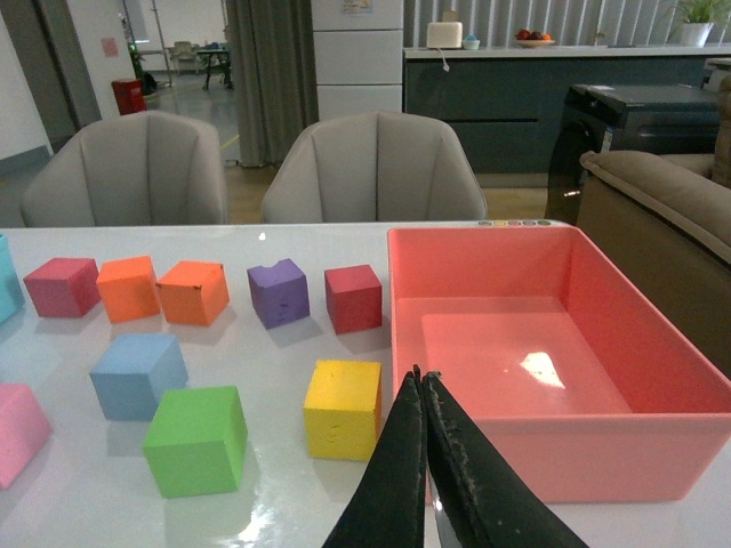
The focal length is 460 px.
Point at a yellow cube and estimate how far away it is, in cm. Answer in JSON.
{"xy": [343, 408], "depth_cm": 37.0}
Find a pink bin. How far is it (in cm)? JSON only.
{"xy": [685, 445], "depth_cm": 31.7}
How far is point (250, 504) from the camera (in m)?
0.368
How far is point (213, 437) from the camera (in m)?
0.346
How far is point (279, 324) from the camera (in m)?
0.580
